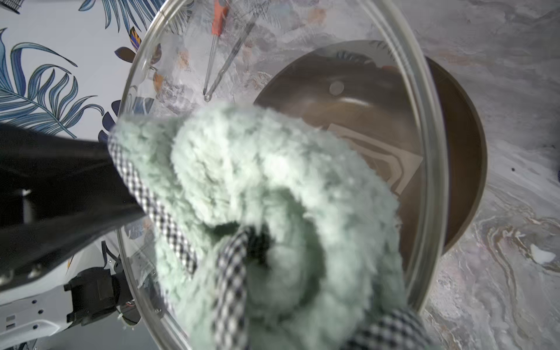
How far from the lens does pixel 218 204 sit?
79 millimetres

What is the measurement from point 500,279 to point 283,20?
21.75 inches

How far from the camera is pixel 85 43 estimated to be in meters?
0.459

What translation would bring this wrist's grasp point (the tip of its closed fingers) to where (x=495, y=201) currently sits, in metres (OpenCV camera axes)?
(0.300, -0.013, 0.166)

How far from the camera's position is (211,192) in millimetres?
79

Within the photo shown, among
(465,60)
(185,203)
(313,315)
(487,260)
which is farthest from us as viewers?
(465,60)

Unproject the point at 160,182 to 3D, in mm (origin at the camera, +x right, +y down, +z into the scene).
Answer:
(-46, 4, 81)

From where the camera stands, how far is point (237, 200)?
7.5 cm

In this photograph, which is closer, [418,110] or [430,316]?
[418,110]

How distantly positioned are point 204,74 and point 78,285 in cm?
49.3

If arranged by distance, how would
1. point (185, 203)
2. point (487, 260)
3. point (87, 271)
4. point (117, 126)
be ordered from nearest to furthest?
point (185, 203)
point (117, 126)
point (487, 260)
point (87, 271)

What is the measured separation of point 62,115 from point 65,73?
0.306ft

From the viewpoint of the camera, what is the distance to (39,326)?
1.009 feet

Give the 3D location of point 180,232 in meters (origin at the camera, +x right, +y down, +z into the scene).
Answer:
(-0.037, 0.023, 0.079)

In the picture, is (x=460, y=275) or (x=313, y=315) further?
(x=460, y=275)

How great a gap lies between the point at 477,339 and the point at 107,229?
0.417 m

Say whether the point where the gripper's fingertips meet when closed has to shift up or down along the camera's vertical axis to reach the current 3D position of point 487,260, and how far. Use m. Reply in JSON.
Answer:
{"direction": "down", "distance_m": 0.058}

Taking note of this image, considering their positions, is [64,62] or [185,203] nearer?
[185,203]

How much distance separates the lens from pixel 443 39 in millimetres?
315

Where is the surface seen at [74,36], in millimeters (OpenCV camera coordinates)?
(-446, -285, 443)

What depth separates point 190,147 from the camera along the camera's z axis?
0.079m

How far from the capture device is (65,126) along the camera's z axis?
49.0 cm

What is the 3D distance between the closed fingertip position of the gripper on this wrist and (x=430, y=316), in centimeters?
30.9

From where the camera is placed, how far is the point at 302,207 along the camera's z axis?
0.068 m

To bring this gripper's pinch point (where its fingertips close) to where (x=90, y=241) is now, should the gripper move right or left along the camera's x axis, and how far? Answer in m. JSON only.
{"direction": "left", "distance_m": 0.111}

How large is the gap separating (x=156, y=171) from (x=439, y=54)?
0.431 meters

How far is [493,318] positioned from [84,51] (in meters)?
0.873
